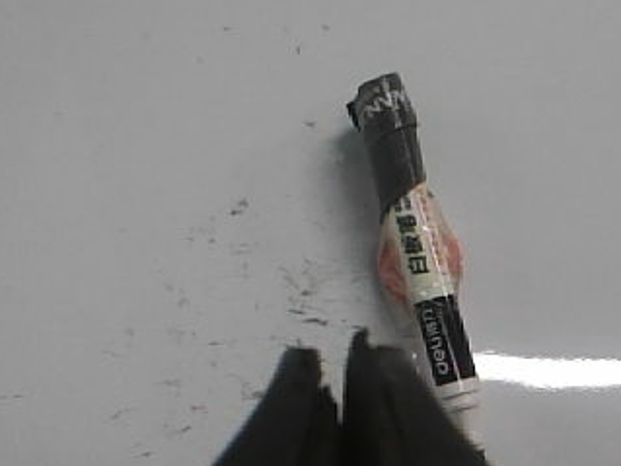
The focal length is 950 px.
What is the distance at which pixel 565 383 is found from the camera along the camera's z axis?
1.094ft

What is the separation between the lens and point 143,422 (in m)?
0.337

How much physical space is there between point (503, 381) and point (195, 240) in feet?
0.396

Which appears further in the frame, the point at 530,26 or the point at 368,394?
the point at 530,26

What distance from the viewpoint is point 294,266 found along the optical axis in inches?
13.61

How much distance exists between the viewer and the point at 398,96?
32.7 centimetres

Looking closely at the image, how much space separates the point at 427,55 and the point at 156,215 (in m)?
0.118

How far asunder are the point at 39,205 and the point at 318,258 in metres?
0.103

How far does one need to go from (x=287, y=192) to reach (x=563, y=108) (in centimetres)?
10.8

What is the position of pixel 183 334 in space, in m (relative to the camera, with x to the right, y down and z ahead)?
(-0.045, 0.036, 0.342)

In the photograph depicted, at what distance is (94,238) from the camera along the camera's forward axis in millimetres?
350

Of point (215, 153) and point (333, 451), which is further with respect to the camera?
point (215, 153)

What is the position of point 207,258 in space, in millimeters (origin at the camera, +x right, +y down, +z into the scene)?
(-37, 9, 347)

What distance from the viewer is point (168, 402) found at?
338 mm

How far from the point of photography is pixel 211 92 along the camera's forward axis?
14.13 inches

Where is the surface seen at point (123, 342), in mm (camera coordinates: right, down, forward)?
(-66, 38, 343)

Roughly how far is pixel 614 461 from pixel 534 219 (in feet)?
0.288

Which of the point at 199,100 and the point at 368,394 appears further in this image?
the point at 199,100

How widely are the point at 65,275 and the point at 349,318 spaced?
103mm

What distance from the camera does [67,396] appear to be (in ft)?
1.115

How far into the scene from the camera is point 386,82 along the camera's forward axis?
0.328m
